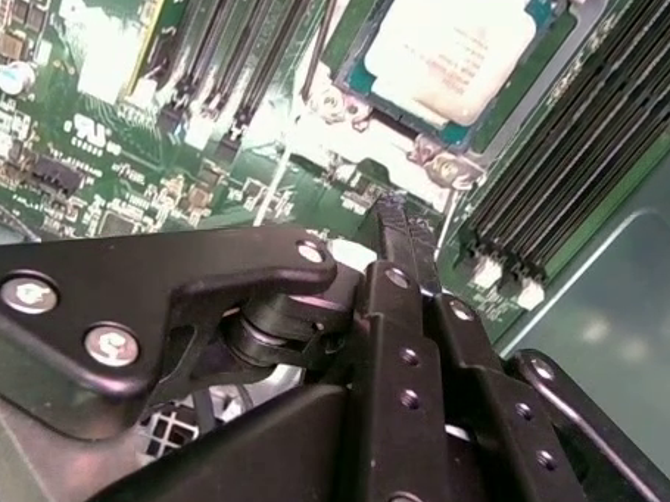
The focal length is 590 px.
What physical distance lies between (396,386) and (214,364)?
0.123 ft

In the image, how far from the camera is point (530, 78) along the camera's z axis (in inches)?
7.74

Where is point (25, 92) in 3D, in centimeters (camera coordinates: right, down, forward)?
(-10.6, -5.5, 20.5)

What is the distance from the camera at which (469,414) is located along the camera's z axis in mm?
96

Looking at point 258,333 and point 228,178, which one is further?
point 228,178

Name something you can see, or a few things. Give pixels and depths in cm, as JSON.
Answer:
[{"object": "cpu", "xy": [460, 27], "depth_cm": 18.2}]

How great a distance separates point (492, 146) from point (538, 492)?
153mm

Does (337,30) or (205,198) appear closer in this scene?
(337,30)

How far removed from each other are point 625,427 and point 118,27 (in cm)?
20.3

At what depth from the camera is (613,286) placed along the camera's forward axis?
0.677 ft

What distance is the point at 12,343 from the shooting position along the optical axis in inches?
2.56

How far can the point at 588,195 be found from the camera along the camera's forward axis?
214 millimetres

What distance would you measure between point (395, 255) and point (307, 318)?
0.04 meters

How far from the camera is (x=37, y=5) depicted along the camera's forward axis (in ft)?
0.62

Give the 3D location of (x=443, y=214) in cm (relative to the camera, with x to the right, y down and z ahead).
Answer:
(4.2, -1.4, 22.3)

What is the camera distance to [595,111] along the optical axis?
20.0cm

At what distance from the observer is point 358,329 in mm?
102

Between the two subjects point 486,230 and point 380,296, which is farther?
point 486,230
